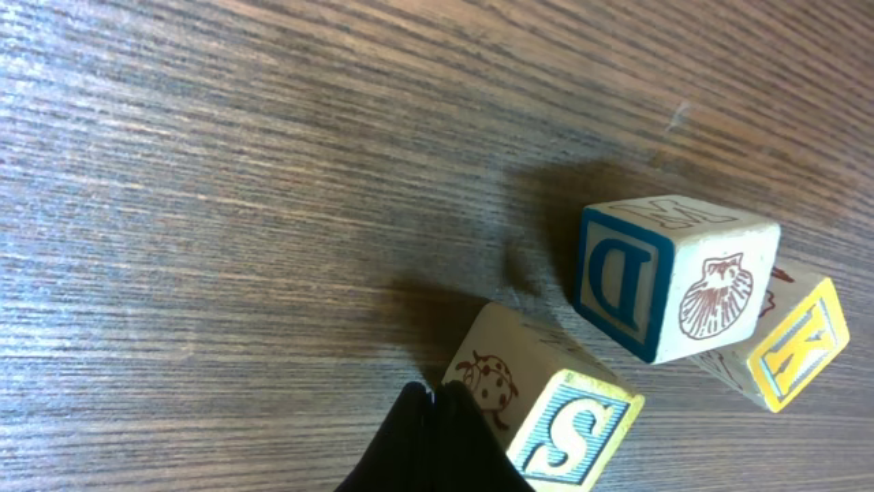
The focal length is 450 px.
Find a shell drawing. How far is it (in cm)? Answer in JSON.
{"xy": [714, 302], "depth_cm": 9.5}
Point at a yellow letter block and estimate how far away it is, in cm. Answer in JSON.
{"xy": [769, 364], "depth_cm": 11.0}
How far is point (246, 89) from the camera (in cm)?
7.9
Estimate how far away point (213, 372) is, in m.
0.093
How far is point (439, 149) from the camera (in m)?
0.094
